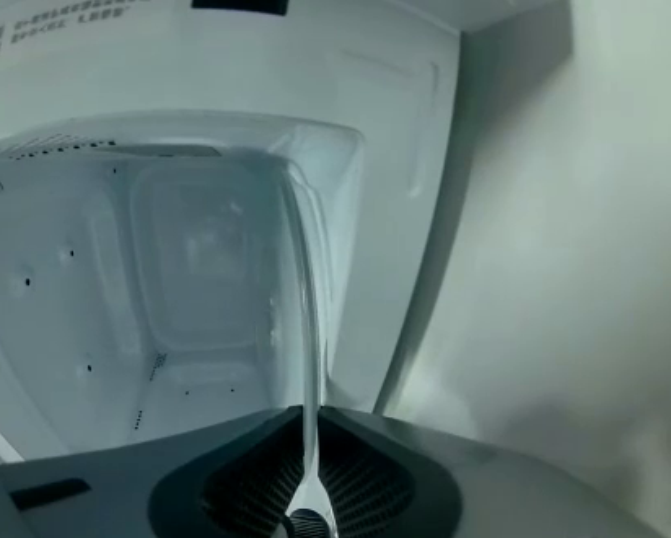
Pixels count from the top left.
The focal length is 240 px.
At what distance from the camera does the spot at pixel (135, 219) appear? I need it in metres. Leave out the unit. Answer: 0.232
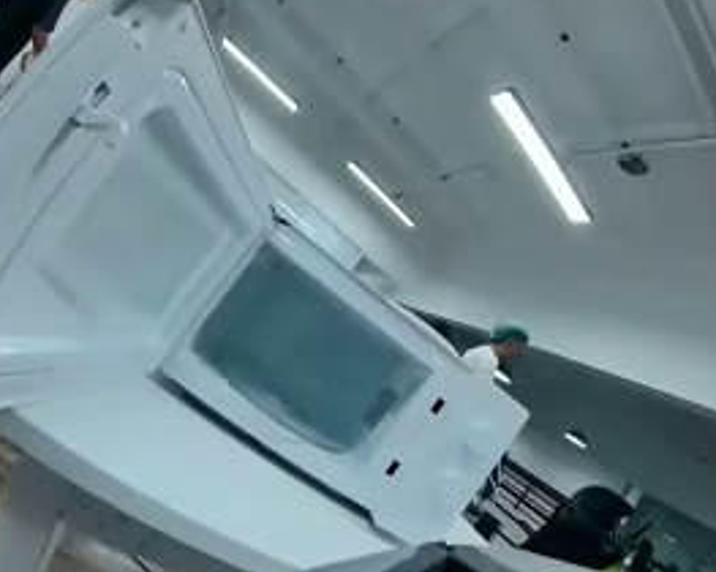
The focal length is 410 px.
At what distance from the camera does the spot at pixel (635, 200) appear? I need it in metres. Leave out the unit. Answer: 2.911
